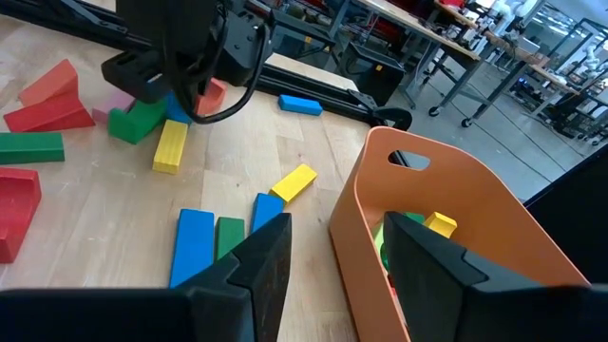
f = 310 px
The green block seen at (26, 147), compared to the yellow block seen at (167, 157), appears on the left side in the image.
The red block seen at (20, 183), compared to the yellow block seen at (167, 157), appears on the left side in the image.
